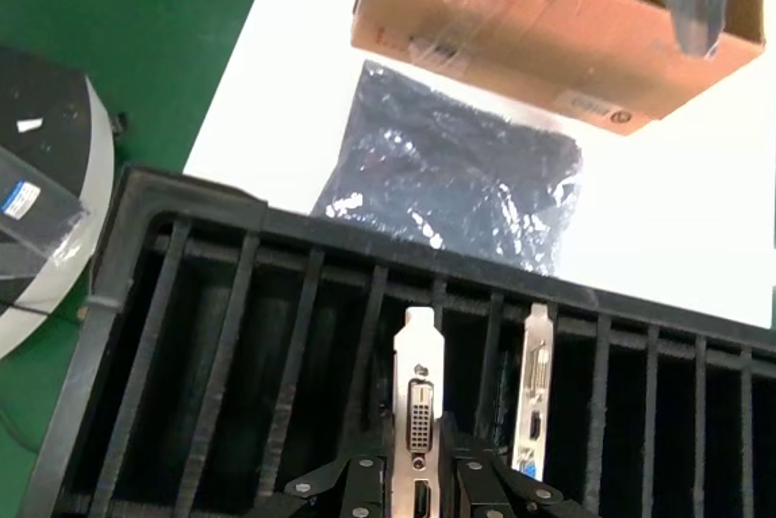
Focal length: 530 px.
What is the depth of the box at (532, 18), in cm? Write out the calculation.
Physical span: about 33.1 cm
Edges: (354, 18), (761, 18)
Apparent span = 761 - 354 = 407 px
Distance = focal length * physical span / apparent span = 530 * 33.1 / 407 = 43.1 cm
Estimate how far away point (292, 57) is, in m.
0.488
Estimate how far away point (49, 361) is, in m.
0.945
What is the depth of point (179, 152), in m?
1.107
